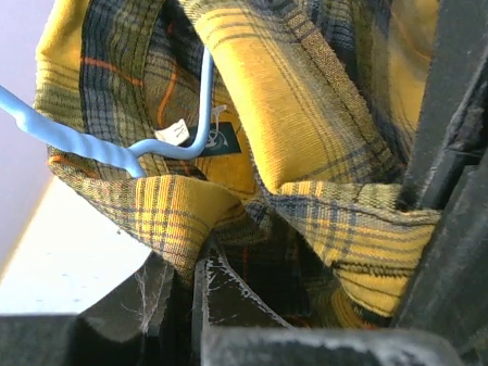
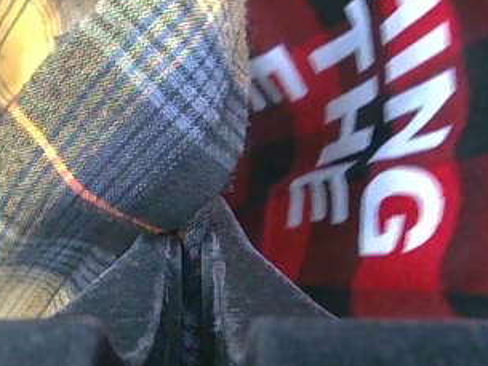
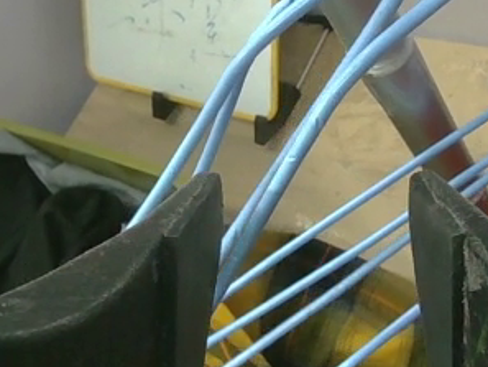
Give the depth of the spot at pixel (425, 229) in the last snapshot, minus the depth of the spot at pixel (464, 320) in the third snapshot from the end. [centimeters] 3.2 cm
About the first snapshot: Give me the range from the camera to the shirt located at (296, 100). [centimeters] About 10.4 cm
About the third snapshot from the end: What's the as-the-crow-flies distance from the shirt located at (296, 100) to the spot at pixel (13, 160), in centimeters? About 59.7 cm
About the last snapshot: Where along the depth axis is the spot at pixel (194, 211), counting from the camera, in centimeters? About 11.8 cm
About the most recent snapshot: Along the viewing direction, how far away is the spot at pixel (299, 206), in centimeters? About 63.7 cm
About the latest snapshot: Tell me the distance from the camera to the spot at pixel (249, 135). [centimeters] About 70.1 cm
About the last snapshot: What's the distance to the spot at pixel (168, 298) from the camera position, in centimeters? About 9.8 cm
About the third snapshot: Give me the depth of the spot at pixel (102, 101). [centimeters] About 83.6 cm
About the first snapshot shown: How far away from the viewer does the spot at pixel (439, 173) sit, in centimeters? About 8.8 cm
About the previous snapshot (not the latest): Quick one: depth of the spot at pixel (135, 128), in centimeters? About 9.8 cm
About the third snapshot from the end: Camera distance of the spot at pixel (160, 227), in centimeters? About 10.9 cm
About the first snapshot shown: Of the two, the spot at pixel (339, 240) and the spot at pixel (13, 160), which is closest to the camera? The spot at pixel (339, 240)
